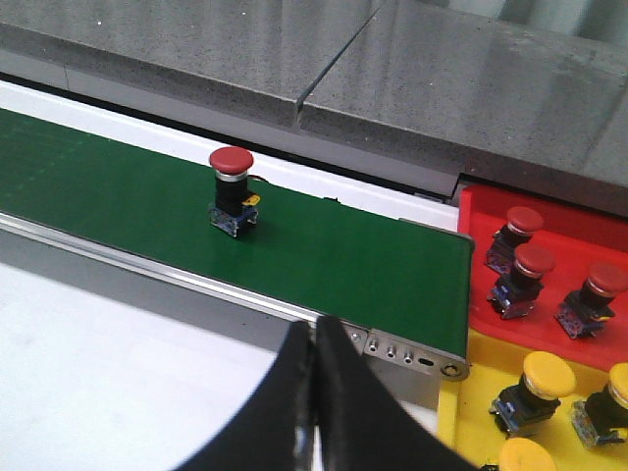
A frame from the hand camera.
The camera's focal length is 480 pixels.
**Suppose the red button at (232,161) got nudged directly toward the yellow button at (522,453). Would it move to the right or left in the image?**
right

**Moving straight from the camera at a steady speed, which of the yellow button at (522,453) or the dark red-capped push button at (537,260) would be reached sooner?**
the yellow button

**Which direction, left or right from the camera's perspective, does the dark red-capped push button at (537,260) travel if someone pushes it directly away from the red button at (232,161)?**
right

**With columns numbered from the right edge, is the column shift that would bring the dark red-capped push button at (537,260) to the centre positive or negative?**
positive

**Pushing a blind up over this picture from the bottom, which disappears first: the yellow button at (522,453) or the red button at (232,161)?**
the yellow button

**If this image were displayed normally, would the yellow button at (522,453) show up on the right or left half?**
right

